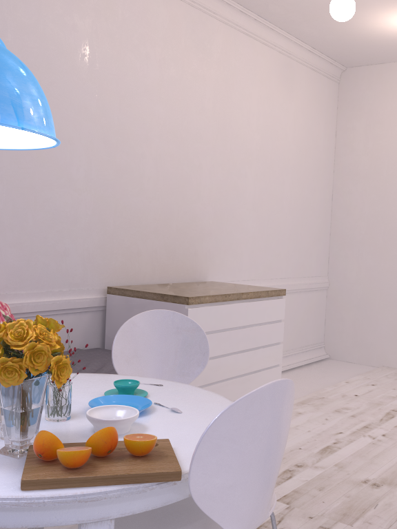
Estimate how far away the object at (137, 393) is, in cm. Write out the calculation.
Edges: (105, 391), (148, 393)
Real span ≈ 14.7 cm
Span in the image = √((148 − 105)² + (393 − 391)²) = 43 px
Focal length ≈ 610 px
Distance from the camera = focal length × real span / span in the image = 610 × 14.7 / 43 = 208.5 cm
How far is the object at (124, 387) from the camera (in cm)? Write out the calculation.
Edges: (113, 383), (139, 385)
Real span ≈ 8.7 cm
Span in the image = √((139 − 113)² + (385 − 383)²) = 26 px
Distance from the camera = focal length × real span / span in the image = 610 × 8.7 / 26 = 204.1 cm
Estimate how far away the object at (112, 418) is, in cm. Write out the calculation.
Edges: (86, 412), (135, 421)
Real span ≈ 14.0 cm
Span in the image = √((135 − 86)² + (421 − 412)²) = 50 px
Distance from the camera = focal length × real span / span in the image = 610 × 14.0 / 50 = 170.8 cm
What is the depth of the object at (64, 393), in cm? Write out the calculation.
Edges: (67, 329), (59, 421)
Real span ≈ 27.6 cm
Span in the image = √((67 − 59)² + (421 − 329)²) = 92 px
Distance from the camera = focal length × real span / span in the image = 610 × 27.6 / 92 = 183.0 cm
